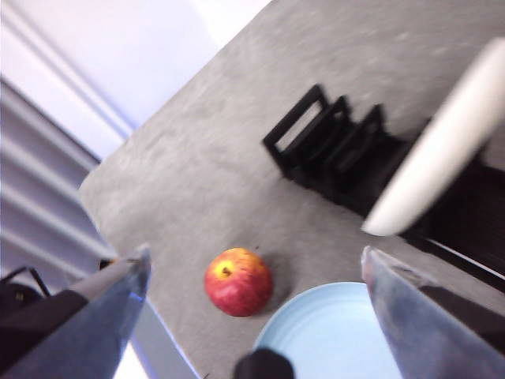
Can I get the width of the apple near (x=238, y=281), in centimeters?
7.7
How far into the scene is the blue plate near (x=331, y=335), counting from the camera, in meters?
0.359
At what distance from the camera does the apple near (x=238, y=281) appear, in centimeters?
37.6
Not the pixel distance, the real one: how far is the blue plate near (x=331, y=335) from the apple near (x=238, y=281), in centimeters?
10.8
